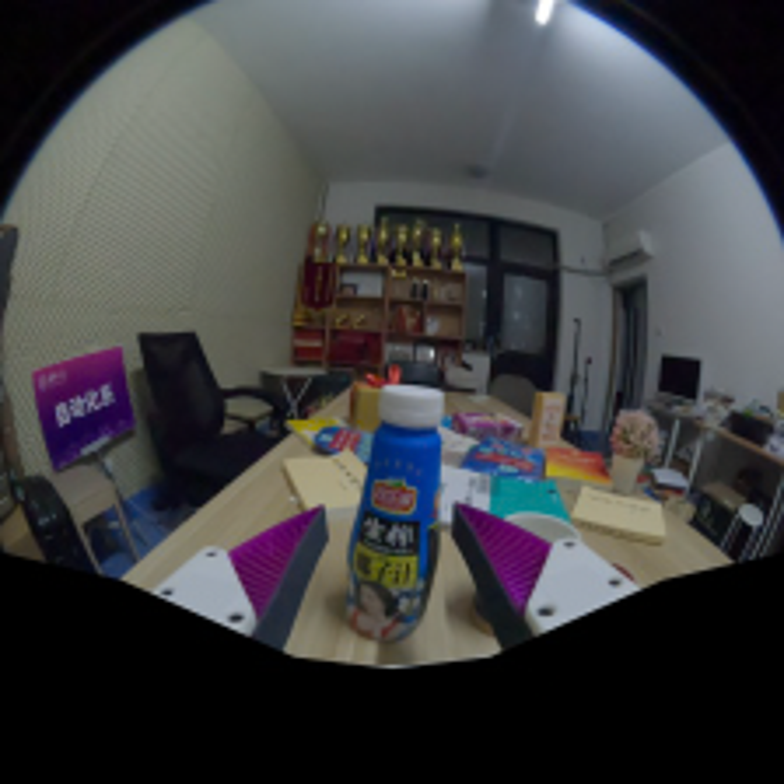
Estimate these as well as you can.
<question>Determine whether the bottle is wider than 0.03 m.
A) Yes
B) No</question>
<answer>A)</answer>
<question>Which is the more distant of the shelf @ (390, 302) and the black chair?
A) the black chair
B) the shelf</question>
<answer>B)</answer>
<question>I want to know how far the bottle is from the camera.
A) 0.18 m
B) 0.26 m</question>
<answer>A)</answer>
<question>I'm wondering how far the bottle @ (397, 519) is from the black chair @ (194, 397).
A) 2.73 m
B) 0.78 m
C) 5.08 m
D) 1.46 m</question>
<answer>D)</answer>
